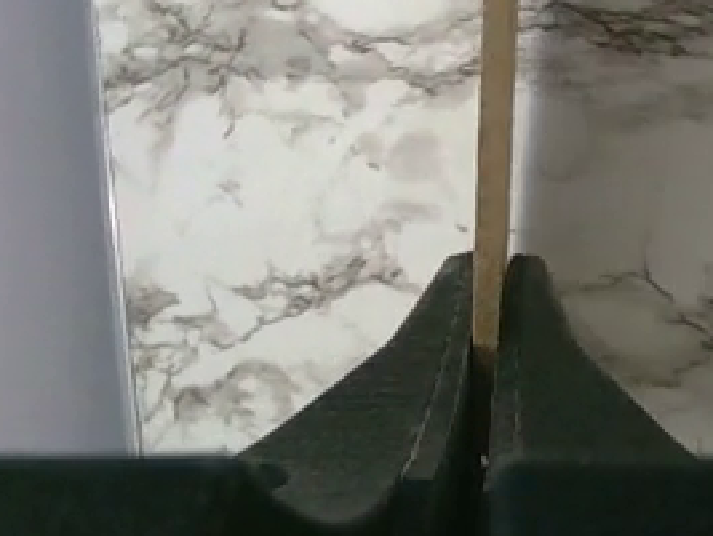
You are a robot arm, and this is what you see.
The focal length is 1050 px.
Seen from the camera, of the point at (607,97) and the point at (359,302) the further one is the point at (359,302).
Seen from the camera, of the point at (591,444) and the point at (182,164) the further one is the point at (182,164).
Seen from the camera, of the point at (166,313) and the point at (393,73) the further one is the point at (166,313).
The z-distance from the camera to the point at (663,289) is 15 in.
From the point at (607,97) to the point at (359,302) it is 6 in.
